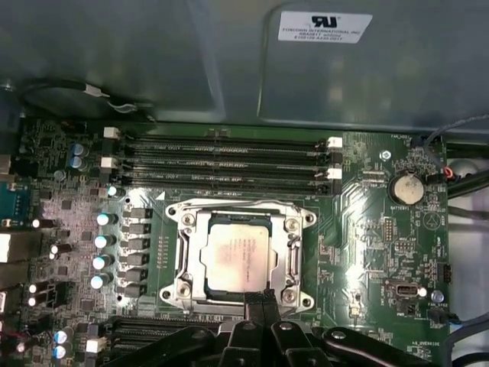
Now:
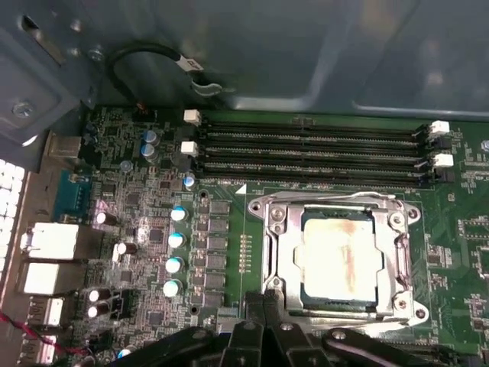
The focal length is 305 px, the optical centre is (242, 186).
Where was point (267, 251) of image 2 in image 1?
[179, 251]
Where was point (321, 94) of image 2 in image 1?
[227, 111]
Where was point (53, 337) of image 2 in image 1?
[0, 322]
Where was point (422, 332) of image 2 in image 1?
[308, 317]
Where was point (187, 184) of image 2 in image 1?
[110, 193]
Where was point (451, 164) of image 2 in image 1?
[339, 177]
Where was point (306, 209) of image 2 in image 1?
[214, 214]
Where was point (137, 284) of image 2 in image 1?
[72, 277]
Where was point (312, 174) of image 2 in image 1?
[222, 183]
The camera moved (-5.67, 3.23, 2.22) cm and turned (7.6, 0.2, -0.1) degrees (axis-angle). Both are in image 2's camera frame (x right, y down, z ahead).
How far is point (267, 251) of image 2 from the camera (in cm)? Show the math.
Match in image 1: (179, 251)
Lens distortion: small
Corrected for the turn = (179, 251) rotated by (-7.6, -0.2, 0.1) degrees = (175, 295)
Shift in x = 175 − 267 = -92 px
Pixels from centre = 175 − 242 = -67 px
Depth = (focal length × move right − pixels from centre × move ahead) / shift = (305 × (-5.67) − (-67) × 2.22) / (-92) = (-1729.35 − (-148.74)) / (-92) = -1580.61 / (-92) = 17.2 cm
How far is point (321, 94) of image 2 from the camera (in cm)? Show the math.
Match in image 1: (227, 111)
Lens distortion: small
Corrected for the turn = (227, 111) rotated by (-7.6, -0.2, 0.1) degrees = (226, 153)
Shift in x = 226 − 321 = -95 px
Pixels from centre = 226 − 242 = -16 px
Depth = (focal length × move right − pixels from centre × move ahead) / shift = (305 × (-5.67) − (-16) × 2.22) / (-95) = (-1729.35 − (-35.52)) / (-95) = -1693.83 / (-95) = 17.8 cm
